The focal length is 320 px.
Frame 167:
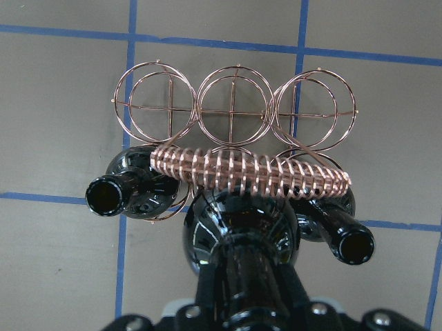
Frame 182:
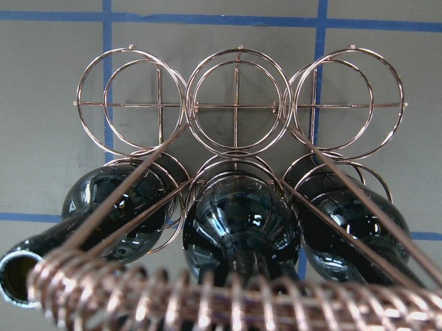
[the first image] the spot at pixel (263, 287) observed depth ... 13 cm
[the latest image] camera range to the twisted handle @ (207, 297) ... 11 cm
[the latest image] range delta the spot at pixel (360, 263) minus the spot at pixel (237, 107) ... -17 cm
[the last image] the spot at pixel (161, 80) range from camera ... 36 cm
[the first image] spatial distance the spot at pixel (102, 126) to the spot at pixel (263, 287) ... 40 cm
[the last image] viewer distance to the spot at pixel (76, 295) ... 11 cm
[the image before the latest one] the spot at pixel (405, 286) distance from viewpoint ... 48 cm
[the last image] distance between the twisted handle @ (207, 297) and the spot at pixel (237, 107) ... 28 cm
